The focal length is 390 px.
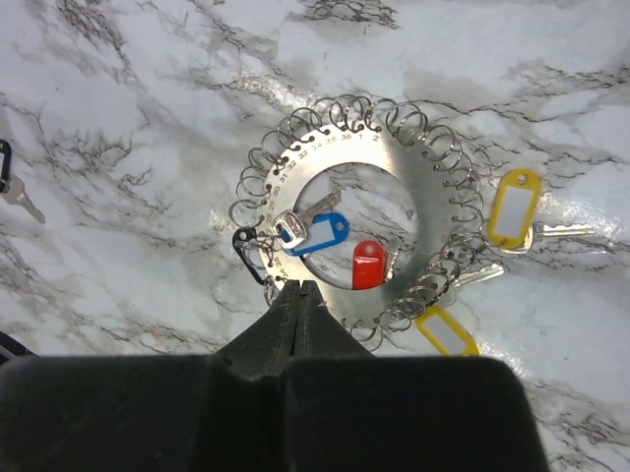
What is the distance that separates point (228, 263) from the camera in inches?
11.63

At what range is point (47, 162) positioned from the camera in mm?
328

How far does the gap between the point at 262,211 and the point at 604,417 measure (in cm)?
26.0

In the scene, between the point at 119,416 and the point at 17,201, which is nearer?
the point at 119,416

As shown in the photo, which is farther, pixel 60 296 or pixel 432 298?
pixel 60 296

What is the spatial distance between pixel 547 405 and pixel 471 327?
2.74 inches

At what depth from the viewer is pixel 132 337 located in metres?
0.331

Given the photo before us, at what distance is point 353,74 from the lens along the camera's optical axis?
0.251 m

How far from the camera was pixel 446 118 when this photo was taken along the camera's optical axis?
0.789 ft

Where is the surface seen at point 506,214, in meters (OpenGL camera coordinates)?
(0.117, 0.014, -0.238)

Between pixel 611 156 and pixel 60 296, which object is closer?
pixel 611 156

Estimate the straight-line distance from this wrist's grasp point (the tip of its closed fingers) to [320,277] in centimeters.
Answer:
12.9

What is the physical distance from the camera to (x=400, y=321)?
0.876ft

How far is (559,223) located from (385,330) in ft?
0.425

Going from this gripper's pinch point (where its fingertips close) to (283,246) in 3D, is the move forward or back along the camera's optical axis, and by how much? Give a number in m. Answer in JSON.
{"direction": "forward", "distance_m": 0.128}

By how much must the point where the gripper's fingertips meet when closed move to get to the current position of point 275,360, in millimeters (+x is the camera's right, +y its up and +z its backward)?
(-2, -4, 73)

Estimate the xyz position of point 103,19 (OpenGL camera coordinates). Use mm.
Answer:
(-165, 169, -294)

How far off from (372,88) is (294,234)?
0.110 metres

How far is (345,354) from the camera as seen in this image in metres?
0.077

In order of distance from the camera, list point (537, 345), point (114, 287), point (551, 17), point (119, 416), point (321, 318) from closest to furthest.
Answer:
point (119, 416) < point (321, 318) < point (551, 17) < point (537, 345) < point (114, 287)

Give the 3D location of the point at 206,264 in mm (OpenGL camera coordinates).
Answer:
(-87, -20, -301)

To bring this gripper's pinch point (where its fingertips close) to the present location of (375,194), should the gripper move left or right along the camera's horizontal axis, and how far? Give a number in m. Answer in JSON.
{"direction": "right", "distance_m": 0.045}

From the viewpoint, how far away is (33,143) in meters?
0.329

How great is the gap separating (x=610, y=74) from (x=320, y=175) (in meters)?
0.178

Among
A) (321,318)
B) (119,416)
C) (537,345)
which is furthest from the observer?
(537,345)

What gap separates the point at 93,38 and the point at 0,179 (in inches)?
6.08

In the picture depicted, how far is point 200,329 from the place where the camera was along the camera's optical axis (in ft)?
1.022
